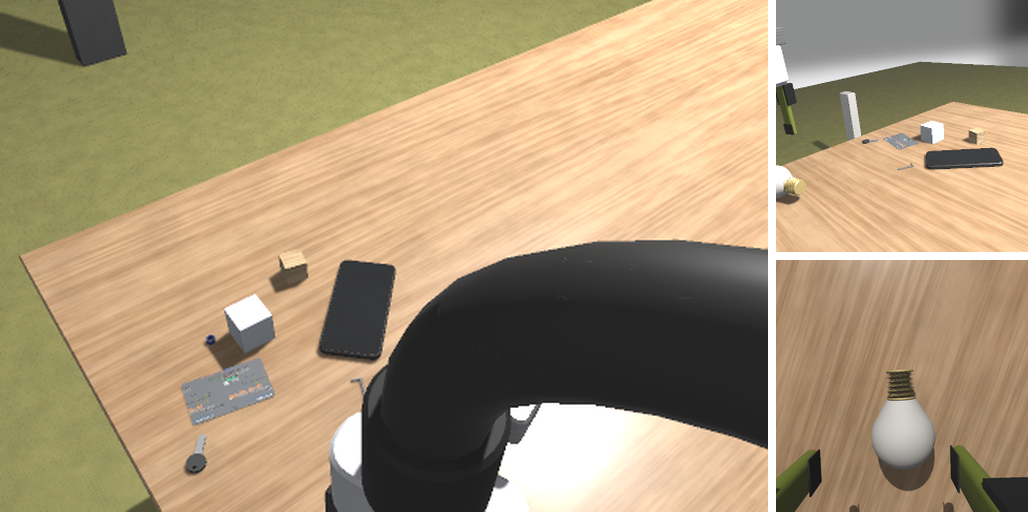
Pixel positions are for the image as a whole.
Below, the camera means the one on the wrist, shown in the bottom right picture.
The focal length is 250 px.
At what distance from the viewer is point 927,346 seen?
0.248m

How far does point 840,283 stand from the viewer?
9.64 inches

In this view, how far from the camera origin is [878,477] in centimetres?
25.4

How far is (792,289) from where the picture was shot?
24.5cm

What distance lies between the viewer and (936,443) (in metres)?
0.253

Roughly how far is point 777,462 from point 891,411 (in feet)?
0.463

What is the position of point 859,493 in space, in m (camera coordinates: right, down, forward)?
(-0.044, 0.111, 0.255)

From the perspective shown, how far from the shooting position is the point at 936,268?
0.244 m

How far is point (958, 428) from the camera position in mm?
252

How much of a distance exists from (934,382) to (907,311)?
0.075m

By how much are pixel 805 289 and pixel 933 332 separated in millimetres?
135

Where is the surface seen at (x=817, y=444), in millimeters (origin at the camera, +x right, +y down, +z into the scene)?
(-87, 60, 253)

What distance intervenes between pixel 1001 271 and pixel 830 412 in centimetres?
21.8

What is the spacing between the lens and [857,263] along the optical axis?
0.244m
